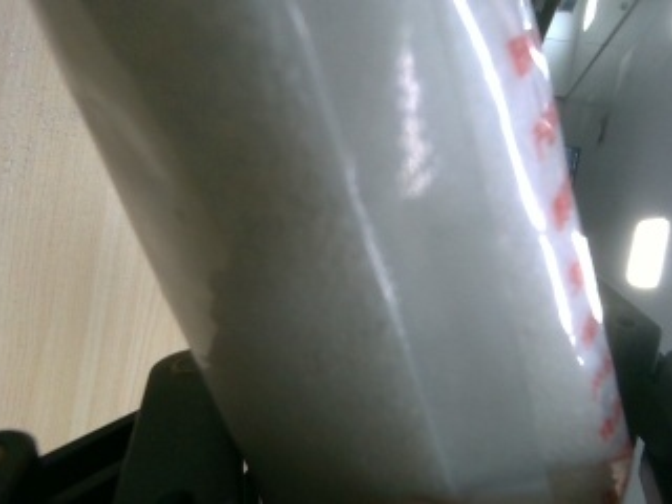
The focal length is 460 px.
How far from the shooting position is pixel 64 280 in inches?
8.73

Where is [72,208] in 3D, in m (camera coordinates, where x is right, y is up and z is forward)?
(-0.118, 0.019, 0.217)

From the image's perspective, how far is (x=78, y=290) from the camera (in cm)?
23.1

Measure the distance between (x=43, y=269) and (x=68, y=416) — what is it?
0.276 feet

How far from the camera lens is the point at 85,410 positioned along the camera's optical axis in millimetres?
254

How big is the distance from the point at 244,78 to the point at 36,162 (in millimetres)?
187

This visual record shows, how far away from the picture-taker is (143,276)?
27.8 cm

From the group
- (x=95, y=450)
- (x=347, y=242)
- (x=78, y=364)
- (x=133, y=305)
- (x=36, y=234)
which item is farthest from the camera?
(x=133, y=305)

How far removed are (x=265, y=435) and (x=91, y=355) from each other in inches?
8.78

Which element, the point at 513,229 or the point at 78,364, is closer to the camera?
the point at 513,229

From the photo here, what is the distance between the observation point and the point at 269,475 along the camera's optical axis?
64 mm

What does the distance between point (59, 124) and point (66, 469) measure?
0.569 feet

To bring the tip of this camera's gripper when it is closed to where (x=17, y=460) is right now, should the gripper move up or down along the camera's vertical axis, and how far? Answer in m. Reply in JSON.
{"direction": "down", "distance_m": 0.021}

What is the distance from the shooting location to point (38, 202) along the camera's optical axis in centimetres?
20.0

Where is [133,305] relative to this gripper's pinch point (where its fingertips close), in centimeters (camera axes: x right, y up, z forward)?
(-13.5, -2.4, 16.2)

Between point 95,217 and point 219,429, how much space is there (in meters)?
0.198

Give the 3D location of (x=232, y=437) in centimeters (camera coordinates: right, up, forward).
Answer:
(-1.4, -2.6, 6.5)

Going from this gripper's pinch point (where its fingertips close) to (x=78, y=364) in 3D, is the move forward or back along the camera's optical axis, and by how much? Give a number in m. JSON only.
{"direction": "forward", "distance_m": 0.131}

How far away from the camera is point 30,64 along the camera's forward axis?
7.22 inches

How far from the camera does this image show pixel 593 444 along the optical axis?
0.197 feet

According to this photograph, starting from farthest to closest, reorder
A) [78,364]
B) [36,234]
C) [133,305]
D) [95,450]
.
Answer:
[133,305] → [78,364] → [36,234] → [95,450]

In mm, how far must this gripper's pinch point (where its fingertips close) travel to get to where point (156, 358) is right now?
247

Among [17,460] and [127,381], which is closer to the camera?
[17,460]

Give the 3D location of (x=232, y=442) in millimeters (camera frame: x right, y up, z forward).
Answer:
(-14, -26, 65)

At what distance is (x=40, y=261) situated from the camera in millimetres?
207

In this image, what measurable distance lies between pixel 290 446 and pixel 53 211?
191 millimetres

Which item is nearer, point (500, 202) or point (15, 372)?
point (500, 202)
